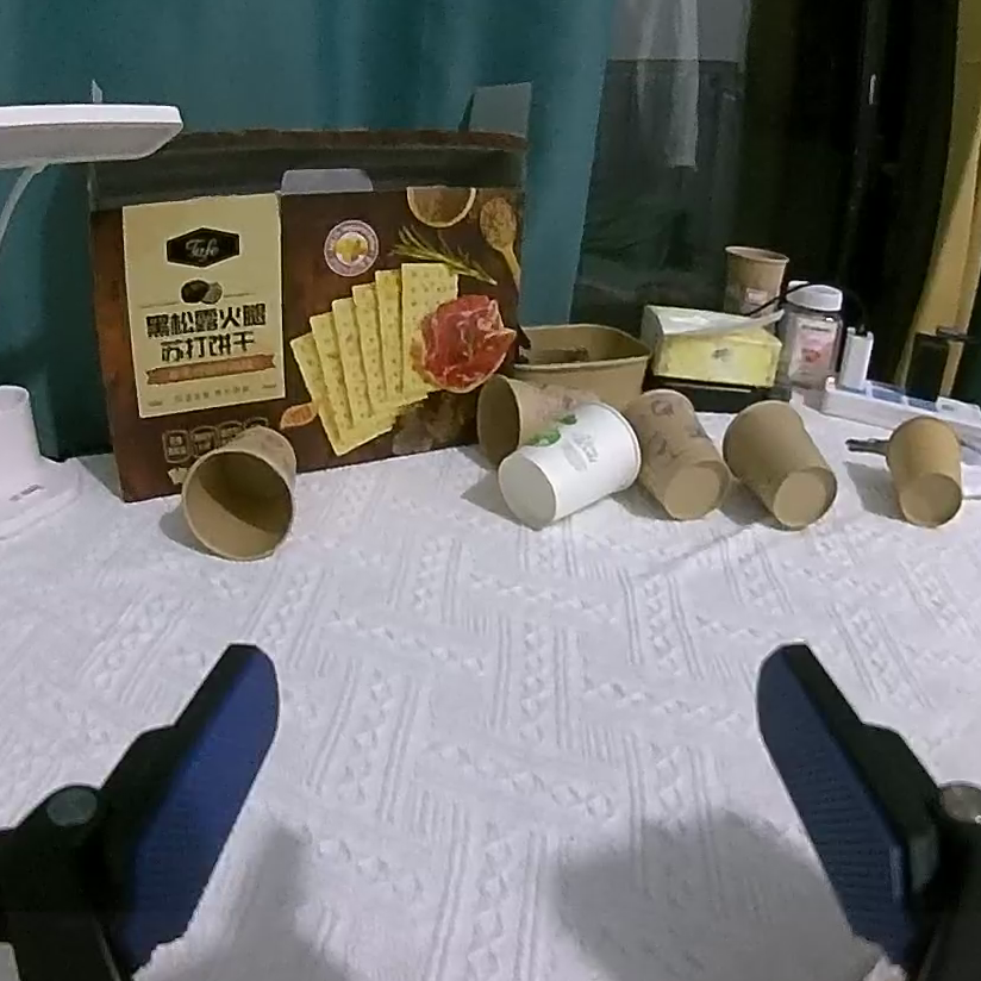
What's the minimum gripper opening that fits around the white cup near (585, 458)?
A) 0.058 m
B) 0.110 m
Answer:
A)
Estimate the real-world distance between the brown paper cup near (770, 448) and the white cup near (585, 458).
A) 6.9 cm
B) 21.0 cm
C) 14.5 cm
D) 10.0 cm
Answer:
C)
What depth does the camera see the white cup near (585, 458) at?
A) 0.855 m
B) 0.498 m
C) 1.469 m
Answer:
B)
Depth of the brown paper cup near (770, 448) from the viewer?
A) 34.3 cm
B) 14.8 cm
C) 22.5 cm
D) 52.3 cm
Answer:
D)
